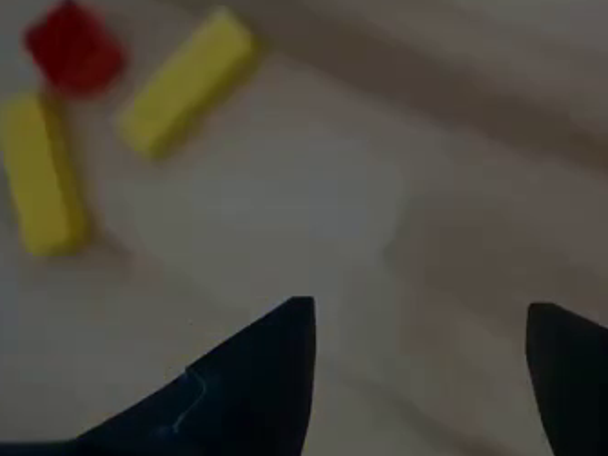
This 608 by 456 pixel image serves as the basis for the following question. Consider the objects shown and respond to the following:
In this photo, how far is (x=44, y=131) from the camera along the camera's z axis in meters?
0.289

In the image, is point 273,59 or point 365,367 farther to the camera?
point 273,59

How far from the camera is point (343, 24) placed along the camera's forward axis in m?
0.267

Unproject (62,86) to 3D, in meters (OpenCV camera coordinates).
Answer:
(-0.110, -0.065, 0.284)

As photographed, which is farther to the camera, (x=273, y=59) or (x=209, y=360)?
(x=273, y=59)

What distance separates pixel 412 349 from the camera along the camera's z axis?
25.0 centimetres

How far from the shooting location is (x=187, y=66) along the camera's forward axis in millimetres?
273

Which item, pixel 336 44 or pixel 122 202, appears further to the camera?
pixel 122 202

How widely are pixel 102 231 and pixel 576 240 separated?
217mm

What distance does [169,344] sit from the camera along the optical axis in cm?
28.3

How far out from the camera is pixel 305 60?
0.271 m

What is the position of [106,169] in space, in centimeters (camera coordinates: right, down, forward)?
(-9.5, -2.8, 29.8)

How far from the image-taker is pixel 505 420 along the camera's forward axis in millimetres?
237

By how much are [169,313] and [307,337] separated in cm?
19.8

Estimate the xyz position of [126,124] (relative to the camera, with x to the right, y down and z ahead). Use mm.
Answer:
(-80, -47, 280)

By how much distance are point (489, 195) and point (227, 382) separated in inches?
7.65

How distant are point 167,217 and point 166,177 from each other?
0.062 ft

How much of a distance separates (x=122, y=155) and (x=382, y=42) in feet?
0.443

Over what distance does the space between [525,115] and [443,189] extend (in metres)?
0.047

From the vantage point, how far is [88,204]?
300 millimetres

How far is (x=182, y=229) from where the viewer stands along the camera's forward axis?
0.932 feet

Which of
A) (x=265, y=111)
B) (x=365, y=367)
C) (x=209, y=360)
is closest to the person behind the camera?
(x=209, y=360)

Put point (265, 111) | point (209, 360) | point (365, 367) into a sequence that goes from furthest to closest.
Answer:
point (265, 111)
point (365, 367)
point (209, 360)
